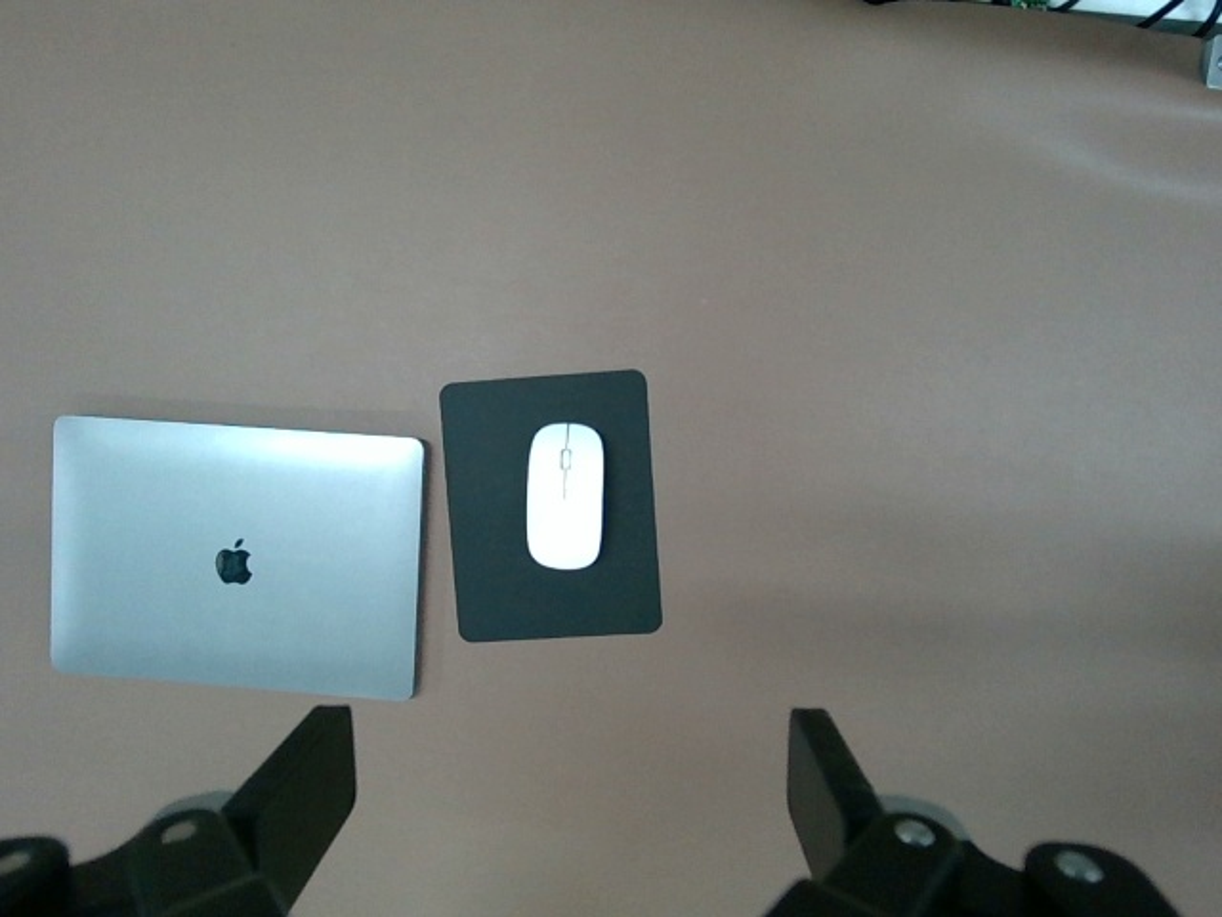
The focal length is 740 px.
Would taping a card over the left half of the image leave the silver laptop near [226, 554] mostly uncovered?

No

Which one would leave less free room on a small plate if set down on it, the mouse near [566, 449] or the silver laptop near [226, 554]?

The silver laptop

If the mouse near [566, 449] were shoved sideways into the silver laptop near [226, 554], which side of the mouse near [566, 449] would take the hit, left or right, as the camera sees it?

Left

